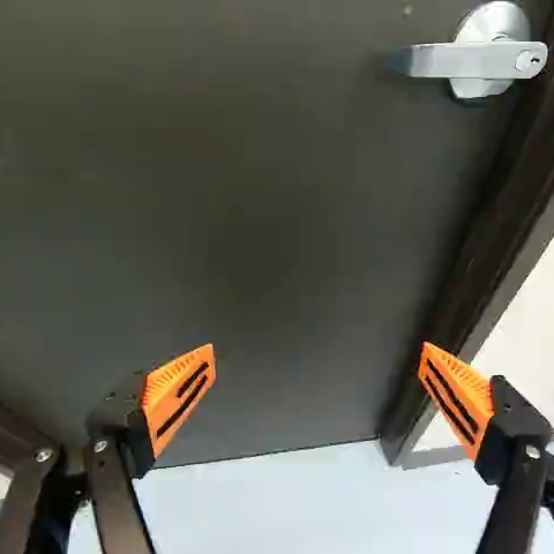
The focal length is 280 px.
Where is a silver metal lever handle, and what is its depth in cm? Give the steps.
Position in the image: (499, 58)
Opposite edges: (401, 59), (546, 59)
Size in pixels = 546 - 401 = 145 px
Physical size ≈ 12.7 cm
Distance from the camera = focal length · physical size / size in pixels = 280 · 12.7 / 145 = 24.5 cm
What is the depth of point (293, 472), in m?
0.87
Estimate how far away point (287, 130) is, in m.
0.30
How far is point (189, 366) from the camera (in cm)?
15.8
